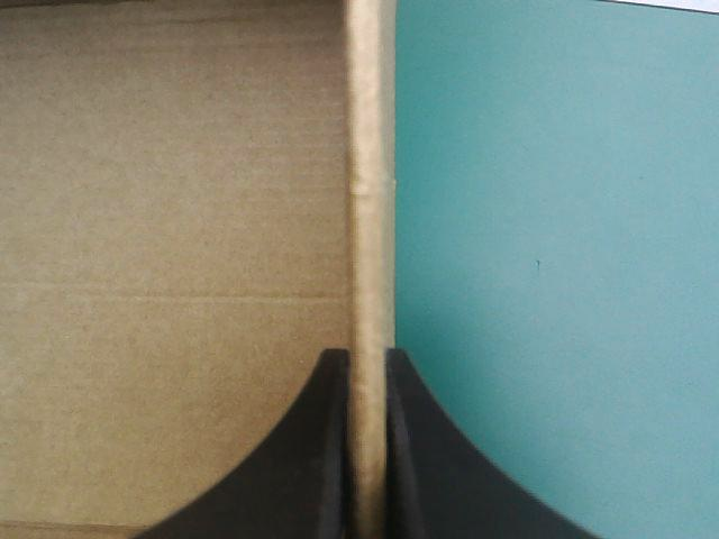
- Need to know the nearer one: the point at (654,112) or the point at (254,434).
= point at (254,434)
- the depth at the point at (18,373)? Measure in inches.
= 7.2
- Check the photo: how much farther is the point at (138,73) than the point at (390,407)? Measure in inches.
= 3.1
- What is the distance between the camera and the point at (207,180)? Measure in inches.
= 6.8
